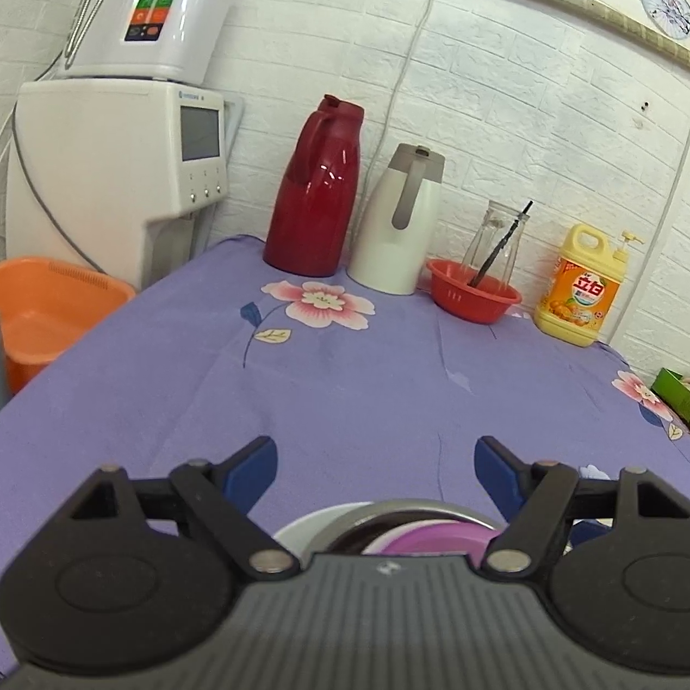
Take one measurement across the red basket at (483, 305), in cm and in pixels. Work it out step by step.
Real span ≈ 14.0 cm
Opposite edges: (431, 278), (505, 310)
Span in pixels = √((505 − 431)² + (310 − 278)²) = 81 px
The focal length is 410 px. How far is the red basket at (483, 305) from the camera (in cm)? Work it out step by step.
Distance from the camera = focal length × real span / span in pixels = 410 × 14.0 / 81 = 70.9 cm
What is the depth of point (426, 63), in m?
0.65
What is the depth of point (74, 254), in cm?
55.2
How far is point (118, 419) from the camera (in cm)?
25.1
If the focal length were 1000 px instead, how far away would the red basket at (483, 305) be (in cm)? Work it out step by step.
Distance from the camera = focal length × real span / span in pixels = 1000 × 14.0 / 81 = 172.8 cm
